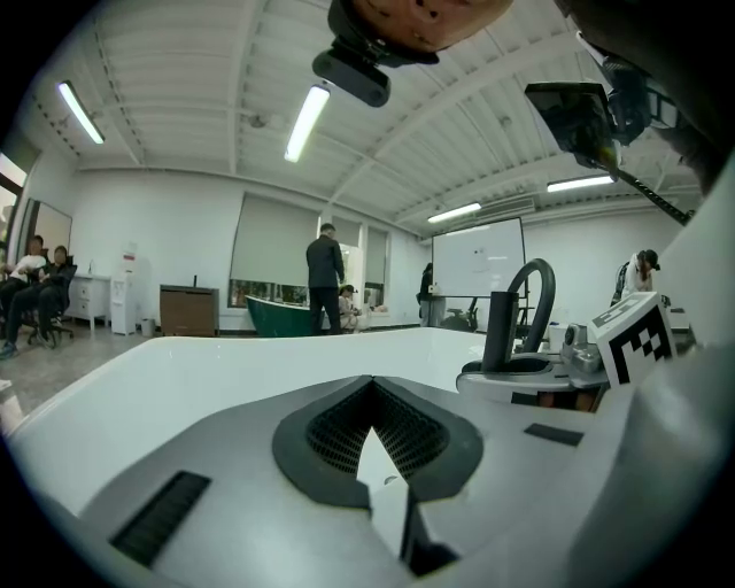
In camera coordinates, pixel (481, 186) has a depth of 230.5 centimetres.
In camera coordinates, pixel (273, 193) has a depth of 272.4 centimetres.
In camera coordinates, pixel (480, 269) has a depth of 180.2 centimetres.
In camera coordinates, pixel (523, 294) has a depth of 141.8 centimetres.
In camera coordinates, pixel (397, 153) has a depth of 208.8 centimetres.
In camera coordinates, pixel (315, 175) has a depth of 262.3 centimetres.
